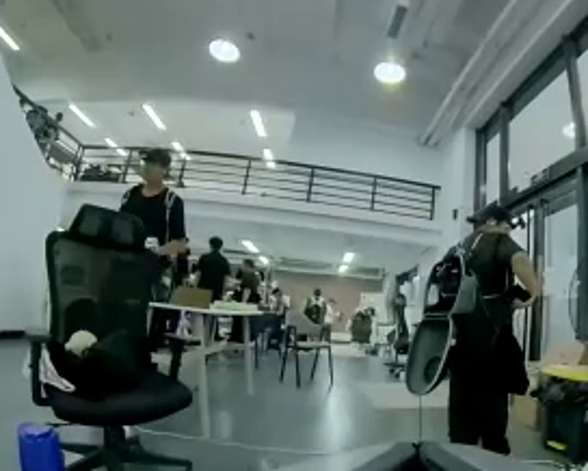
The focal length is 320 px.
Seen from the camera, the point at [401, 398] lies at a depth of 10 feet.
The depth of the point at [528, 113] is 13 feet.
From the camera's viewpoint, the closer of the point at [225, 68] and the point at [392, 394] is the point at [392, 394].
The point at [383, 368] sits 16 feet from the camera.
From the viewpoint, the point at [256, 31] is farther than the point at [344, 415] by approximately 12 feet.
